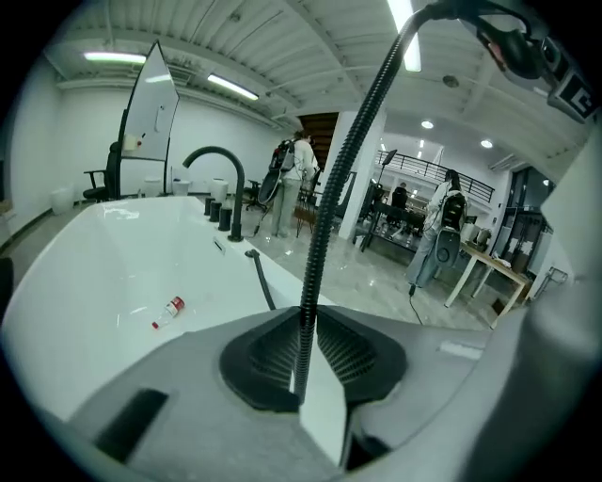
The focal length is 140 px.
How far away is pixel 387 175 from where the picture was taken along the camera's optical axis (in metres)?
7.126

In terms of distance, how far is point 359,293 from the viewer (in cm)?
132.1

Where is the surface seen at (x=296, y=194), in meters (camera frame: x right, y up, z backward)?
(-0.119, 0.590, -1.835)

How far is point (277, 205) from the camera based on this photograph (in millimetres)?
1919

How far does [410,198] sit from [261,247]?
8.904 m

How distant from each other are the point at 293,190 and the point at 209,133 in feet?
11.007

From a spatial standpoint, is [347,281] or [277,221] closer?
[347,281]

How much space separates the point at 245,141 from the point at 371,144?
11.700ft

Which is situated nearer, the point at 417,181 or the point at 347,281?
the point at 347,281

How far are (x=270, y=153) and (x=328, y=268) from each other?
4.575 meters

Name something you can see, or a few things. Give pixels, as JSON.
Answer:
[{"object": "hose", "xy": [324, 216]}]

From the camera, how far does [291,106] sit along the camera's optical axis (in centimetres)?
289.1

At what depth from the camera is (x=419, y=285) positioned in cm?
158.3

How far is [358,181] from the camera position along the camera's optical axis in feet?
8.094

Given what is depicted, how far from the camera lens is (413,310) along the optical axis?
1.190 m

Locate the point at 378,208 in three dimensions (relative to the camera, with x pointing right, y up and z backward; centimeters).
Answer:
(112.6, 46.7, -203.1)

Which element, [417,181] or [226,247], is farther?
[417,181]

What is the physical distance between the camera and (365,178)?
237.9 cm
